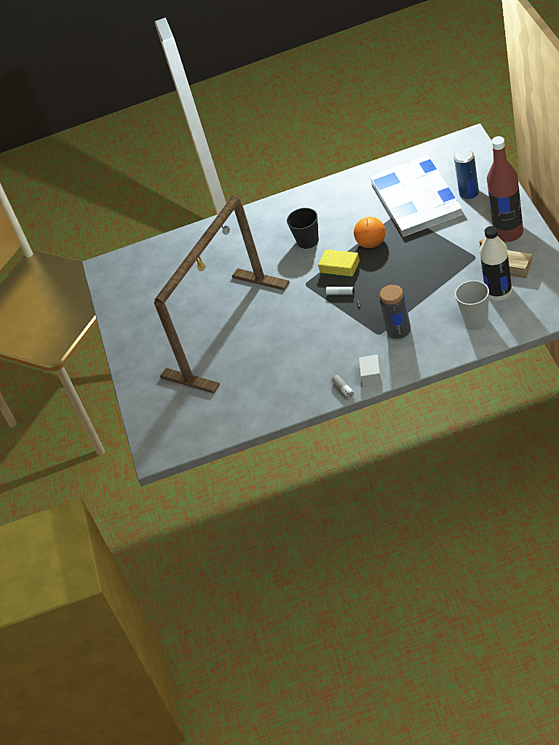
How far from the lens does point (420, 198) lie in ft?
11.817

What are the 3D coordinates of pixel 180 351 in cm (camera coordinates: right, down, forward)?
(-23.8, -5.0, 327.1)

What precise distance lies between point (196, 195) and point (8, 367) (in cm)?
103.3

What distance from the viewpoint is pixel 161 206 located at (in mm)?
5307

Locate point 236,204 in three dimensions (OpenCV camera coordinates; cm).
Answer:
(-10.5, -41.5, 333.4)

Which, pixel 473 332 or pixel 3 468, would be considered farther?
pixel 3 468

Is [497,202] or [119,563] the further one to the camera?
[119,563]

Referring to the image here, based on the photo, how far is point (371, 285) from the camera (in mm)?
3456

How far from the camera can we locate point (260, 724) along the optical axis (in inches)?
146.54

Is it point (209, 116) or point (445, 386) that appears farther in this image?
point (209, 116)

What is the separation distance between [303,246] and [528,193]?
0.780m

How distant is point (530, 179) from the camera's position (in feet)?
12.728

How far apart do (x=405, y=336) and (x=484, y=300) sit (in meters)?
0.221

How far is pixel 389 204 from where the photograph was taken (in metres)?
3.613

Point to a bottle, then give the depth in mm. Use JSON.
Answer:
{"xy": [504, 194], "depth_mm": 3341}

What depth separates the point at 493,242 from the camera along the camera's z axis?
3210 millimetres

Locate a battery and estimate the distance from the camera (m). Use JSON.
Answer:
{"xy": [343, 386], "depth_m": 3.221}

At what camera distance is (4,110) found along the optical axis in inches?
222.05

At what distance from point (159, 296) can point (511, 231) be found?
92.9cm
